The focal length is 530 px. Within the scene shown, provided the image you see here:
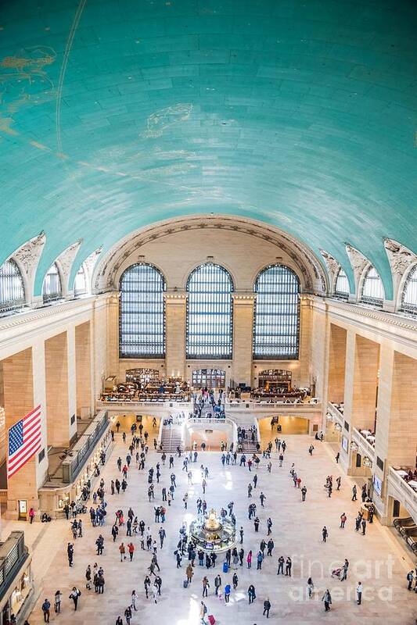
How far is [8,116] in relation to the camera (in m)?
11.6

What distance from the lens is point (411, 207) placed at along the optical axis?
55.8 feet

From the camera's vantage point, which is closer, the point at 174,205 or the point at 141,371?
the point at 174,205

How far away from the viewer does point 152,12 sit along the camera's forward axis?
9.05 metres

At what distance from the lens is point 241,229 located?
42906 millimetres

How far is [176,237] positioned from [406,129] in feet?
104

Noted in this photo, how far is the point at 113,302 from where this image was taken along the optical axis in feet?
145

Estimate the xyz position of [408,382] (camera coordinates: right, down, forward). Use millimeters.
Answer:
(9328, 3274, 24641)

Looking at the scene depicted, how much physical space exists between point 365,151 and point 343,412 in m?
21.9

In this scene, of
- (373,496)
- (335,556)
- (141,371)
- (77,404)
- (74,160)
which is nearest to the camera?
(74,160)

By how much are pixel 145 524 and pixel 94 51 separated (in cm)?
2128

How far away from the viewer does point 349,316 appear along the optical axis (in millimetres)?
31781

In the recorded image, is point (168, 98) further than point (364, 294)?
No

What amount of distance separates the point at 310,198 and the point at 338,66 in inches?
493

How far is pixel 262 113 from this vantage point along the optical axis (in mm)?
13914

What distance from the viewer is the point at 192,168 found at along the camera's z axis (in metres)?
20.8

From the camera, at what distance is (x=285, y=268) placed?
144ft

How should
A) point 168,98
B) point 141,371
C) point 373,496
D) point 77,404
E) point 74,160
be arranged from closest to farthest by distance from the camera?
point 168,98, point 74,160, point 373,496, point 77,404, point 141,371

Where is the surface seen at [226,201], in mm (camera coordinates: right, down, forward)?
(1030, -6335, 30156)

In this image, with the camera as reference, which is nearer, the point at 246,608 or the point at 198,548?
the point at 246,608

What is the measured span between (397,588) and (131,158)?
1865cm

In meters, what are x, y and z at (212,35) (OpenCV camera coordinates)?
(0.07, -5.24, 9.96)

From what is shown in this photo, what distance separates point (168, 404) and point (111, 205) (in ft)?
63.8
